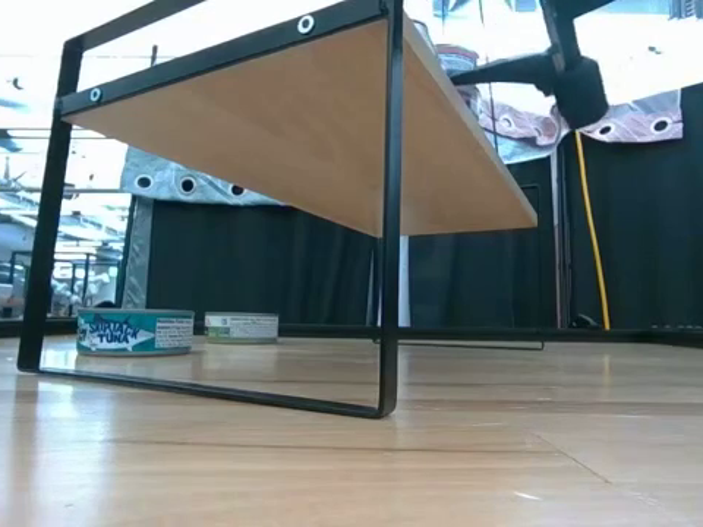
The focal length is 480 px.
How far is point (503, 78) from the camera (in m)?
0.323
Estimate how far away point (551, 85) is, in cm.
32.3
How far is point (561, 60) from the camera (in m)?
0.319
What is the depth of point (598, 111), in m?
0.309
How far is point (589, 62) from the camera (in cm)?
30.3
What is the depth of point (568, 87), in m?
0.306
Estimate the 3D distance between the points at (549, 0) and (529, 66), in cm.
5.3
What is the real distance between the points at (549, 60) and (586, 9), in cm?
3.4
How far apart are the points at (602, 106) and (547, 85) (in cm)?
3.9
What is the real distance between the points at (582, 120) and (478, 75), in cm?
7.6
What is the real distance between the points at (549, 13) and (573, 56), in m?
0.032
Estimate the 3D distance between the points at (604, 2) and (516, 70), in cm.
6.3
